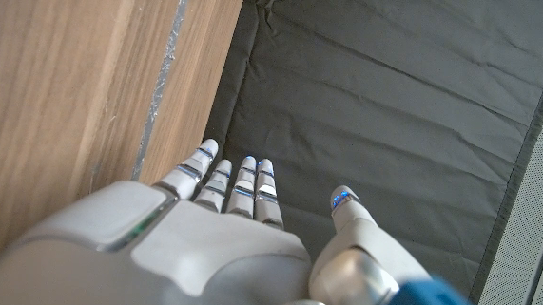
(1) What's the camera depth reading for the surface at column 54, row 157? No need to be exact. Spell it out.
Solution: fourteen centimetres
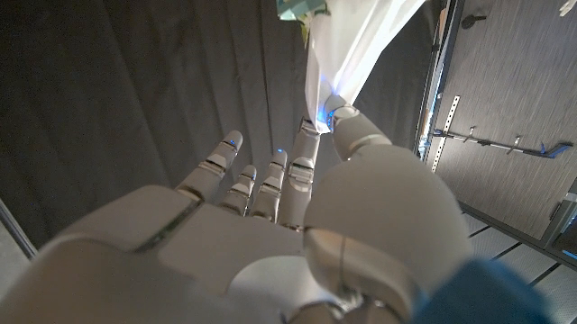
(2) What's the camera depth reading for the surface at column 498, row 128? No need to be exact. Spell it out.
Solution: one hundred sixty-two centimetres
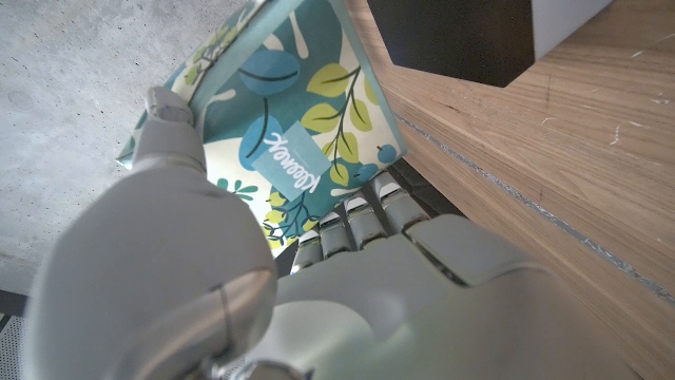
(3) What's the camera depth reading for the surface at column 554, row 172? No need to be exact. Spell it out.
Solution: twenty-eight centimetres
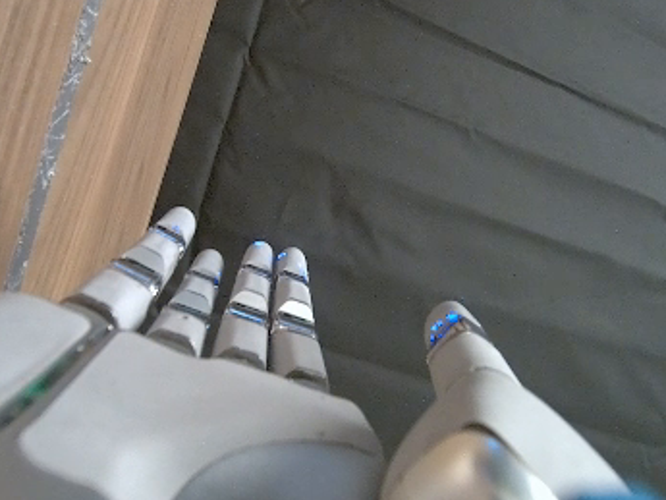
(4) What's the camera depth reading for the surface at column 18, row 217? No need to be exact. Spell it out.
Solution: twenty-two centimetres
